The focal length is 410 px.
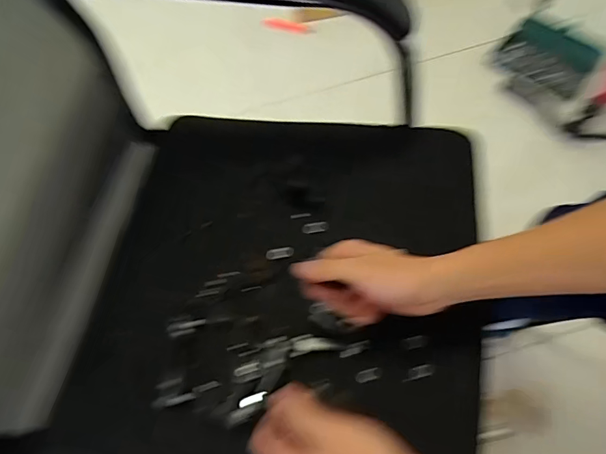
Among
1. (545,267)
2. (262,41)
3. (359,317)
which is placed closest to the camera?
(545,267)

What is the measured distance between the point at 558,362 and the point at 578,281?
1.781 ft

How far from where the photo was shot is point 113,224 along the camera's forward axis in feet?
1.88

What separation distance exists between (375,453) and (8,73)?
0.54 metres

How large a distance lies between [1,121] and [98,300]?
251 millimetres

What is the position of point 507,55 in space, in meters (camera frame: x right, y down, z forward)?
(0.547, -0.459, 1.080)

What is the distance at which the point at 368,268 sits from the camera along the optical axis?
0.34 meters

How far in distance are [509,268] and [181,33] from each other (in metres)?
0.91

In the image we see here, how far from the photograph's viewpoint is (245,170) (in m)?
0.52

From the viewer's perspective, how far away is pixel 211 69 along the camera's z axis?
1.05 meters

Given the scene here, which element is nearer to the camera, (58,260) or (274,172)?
(274,172)

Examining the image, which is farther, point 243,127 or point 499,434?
point 499,434

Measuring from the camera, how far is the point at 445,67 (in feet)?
3.55

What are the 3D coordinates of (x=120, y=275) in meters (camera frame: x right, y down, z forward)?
(-0.253, 0.067, 0.575)

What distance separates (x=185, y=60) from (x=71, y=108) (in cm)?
57.3

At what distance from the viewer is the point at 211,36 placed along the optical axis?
97.5 cm

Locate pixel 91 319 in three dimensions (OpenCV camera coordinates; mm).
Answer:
(-284, 123, 560)

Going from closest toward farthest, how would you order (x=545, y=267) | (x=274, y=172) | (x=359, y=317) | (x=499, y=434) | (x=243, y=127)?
1. (x=545, y=267)
2. (x=359, y=317)
3. (x=274, y=172)
4. (x=243, y=127)
5. (x=499, y=434)

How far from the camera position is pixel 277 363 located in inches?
15.60

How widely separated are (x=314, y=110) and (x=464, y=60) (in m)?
0.42

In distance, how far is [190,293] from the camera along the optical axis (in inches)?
23.44

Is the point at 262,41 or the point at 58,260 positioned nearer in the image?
the point at 58,260

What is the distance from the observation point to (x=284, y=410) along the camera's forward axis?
0.32 meters
